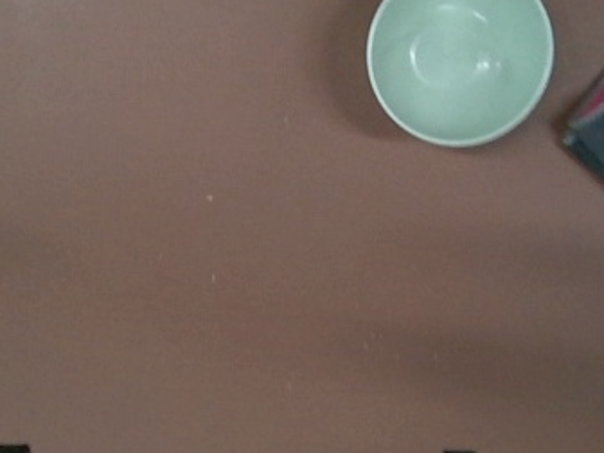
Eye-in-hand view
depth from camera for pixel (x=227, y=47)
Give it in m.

0.511 metres.

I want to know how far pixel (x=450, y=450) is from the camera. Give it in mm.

570 millimetres.

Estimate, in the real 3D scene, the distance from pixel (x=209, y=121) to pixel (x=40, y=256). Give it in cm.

17.4 centimetres.

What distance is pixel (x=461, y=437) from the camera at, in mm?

568 millimetres.

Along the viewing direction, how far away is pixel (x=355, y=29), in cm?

50.6 centimetres.

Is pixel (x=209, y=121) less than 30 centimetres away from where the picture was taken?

No.

